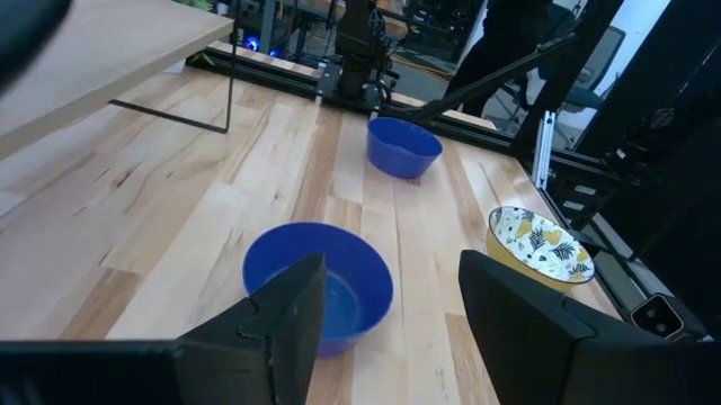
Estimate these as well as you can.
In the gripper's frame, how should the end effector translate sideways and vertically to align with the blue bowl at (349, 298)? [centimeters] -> 2.3 cm to the left, 13.8 cm down
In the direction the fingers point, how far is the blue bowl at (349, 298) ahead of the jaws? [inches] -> 7.4 in
